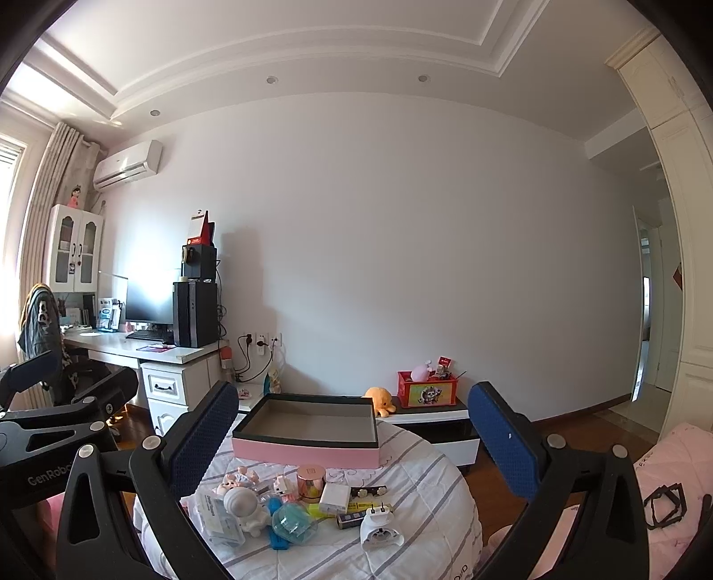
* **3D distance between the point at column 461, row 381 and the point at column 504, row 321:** 0.5 m.
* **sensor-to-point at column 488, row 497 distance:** 1.1 m.
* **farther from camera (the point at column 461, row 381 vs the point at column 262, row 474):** The point at column 461, row 381.
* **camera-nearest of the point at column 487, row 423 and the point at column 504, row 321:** The point at column 487, row 423.
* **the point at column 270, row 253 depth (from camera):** 1.6 m.
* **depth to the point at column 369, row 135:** 1.6 m.
